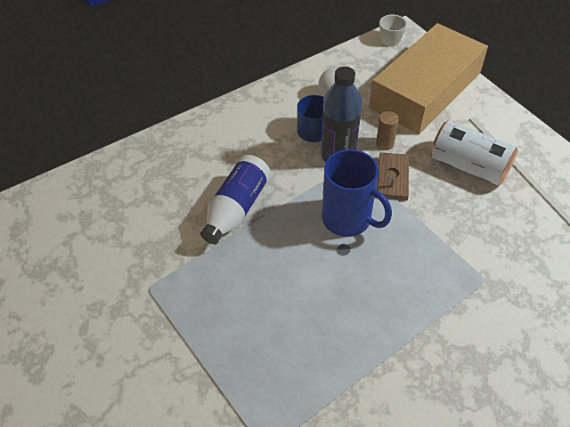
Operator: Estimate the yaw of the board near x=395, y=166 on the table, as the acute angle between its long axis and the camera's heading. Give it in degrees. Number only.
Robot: 8
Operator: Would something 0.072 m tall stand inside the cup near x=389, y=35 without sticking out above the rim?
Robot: no
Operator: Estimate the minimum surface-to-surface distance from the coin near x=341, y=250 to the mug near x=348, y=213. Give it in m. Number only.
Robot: 0.014
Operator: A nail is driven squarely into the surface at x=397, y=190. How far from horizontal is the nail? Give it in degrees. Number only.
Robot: 88
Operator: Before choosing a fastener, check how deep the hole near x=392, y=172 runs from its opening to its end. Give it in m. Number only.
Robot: 0.006
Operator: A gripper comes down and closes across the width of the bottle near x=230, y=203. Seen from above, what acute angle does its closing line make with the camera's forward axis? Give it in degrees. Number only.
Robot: 65
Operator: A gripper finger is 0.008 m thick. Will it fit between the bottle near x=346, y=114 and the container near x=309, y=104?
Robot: yes
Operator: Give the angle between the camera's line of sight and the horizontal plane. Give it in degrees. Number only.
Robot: 53
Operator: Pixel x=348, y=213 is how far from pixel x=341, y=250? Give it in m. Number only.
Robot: 0.061
